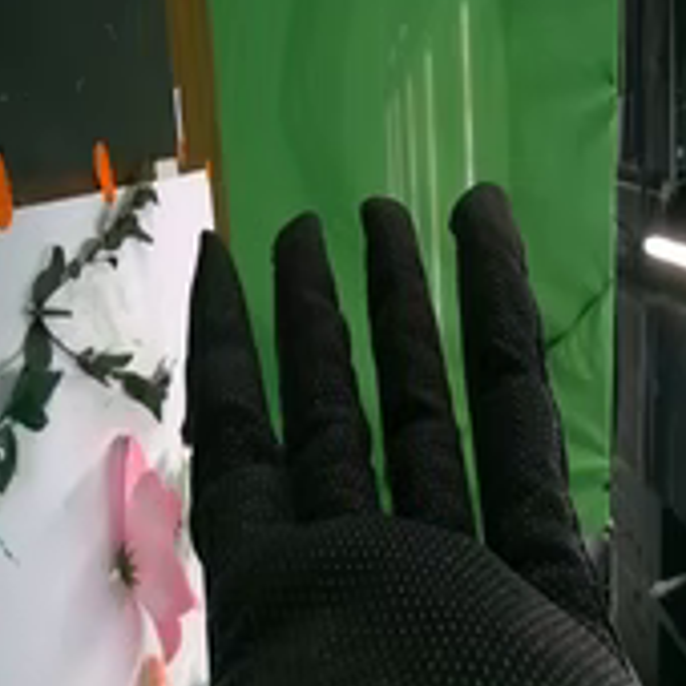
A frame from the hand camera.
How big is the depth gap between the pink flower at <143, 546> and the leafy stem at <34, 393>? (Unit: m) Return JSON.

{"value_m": 0.044}

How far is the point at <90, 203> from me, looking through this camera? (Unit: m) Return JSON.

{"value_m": 0.259}

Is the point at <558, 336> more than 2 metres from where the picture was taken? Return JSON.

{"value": false}

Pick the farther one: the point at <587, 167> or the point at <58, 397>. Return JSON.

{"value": "point at <587, 167>"}

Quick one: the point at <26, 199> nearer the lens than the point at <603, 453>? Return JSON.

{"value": true}

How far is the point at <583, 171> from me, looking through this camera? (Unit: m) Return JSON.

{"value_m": 0.972}

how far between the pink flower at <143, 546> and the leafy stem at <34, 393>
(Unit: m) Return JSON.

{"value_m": 0.071}

